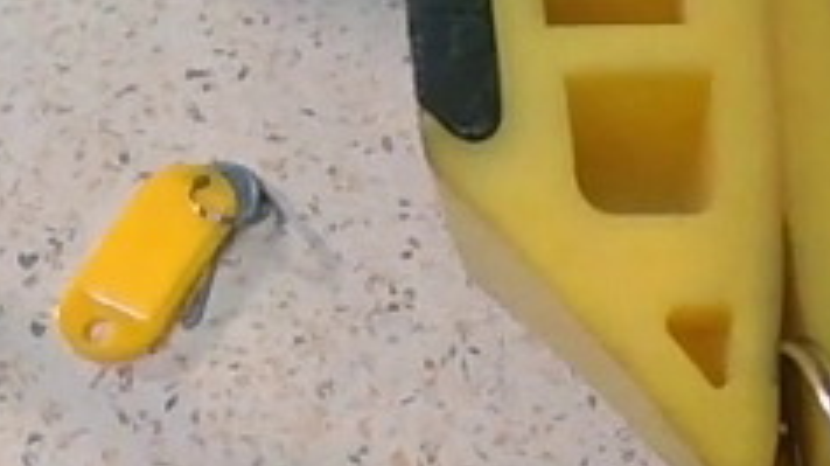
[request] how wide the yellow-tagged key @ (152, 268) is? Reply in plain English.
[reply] The physical width of the yellow-tagged key @ (152, 268) comes out to 2.5 centimeters.
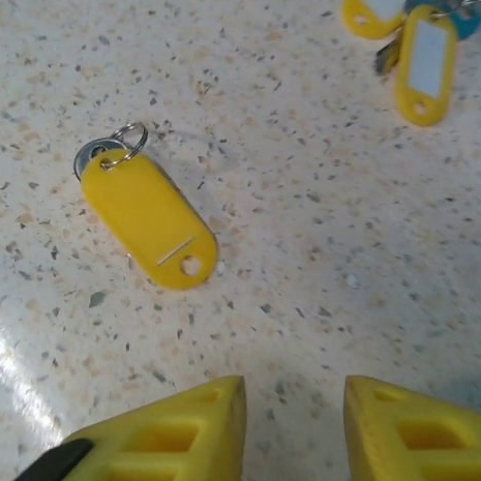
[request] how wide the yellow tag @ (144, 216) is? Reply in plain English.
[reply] The physical width of the yellow tag @ (144, 216) comes out to 2.2 centimeters.
